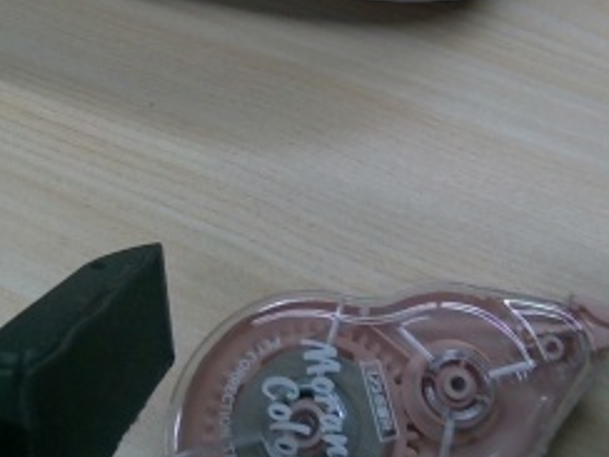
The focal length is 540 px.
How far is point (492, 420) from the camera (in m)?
0.103
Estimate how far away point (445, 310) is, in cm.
11.1
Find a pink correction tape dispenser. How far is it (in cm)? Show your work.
Position in the image: (370, 410)
Edge pixels: (173, 405), (572, 405)
Size in the image = 572 − 173 = 399 px
True size ≈ 7.8 cm
Distance from the camera = focal length × true size / size in the image = 540 × 7.8 / 399 = 10.6 cm
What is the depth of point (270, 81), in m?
0.144
